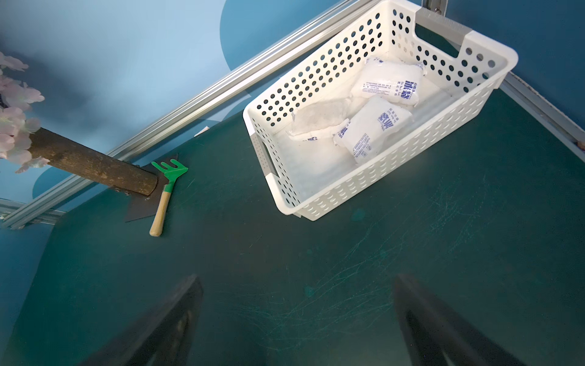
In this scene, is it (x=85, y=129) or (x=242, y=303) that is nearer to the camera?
(x=242, y=303)

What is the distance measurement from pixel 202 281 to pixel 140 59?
1.327ft

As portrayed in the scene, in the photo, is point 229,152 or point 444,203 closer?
point 444,203

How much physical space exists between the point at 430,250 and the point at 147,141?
600 mm

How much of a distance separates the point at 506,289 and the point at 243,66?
1.649 feet

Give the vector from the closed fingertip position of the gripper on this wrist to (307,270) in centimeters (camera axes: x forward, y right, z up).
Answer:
(19.3, 1.7, -7.4)

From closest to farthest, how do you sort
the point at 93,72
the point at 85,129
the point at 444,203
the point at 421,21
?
the point at 444,203 → the point at 421,21 → the point at 93,72 → the point at 85,129

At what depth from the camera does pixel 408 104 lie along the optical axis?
31.9cm

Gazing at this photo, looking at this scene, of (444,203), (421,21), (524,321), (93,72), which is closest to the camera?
(524,321)

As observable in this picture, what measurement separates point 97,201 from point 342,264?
720mm

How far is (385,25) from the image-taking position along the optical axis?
352 millimetres

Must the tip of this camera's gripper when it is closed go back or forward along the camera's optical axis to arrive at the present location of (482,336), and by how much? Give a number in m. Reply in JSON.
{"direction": "back", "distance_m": 0.035}

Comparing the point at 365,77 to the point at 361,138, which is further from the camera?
the point at 365,77

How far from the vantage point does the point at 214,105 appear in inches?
18.03

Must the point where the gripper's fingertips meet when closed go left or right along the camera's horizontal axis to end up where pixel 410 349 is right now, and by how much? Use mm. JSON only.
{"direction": "right", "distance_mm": 43}

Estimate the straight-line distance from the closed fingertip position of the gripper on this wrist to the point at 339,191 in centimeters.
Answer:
18.0

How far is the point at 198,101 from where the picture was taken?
1.510 ft

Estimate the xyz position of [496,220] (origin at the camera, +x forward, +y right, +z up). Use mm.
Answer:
(228, 229, -47)

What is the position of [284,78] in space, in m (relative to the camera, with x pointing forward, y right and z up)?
(0.353, -0.012, 0.154)

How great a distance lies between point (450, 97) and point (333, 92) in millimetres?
185

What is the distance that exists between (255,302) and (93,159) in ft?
1.353

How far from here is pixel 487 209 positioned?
0.235 metres

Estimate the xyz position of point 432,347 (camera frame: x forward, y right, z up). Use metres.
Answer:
(0.072, 0.050, -0.057)

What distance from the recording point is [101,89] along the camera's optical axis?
423 millimetres

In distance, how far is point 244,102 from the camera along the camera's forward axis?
1.605 ft

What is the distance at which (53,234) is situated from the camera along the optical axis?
2.071ft

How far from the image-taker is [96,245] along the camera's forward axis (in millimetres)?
513
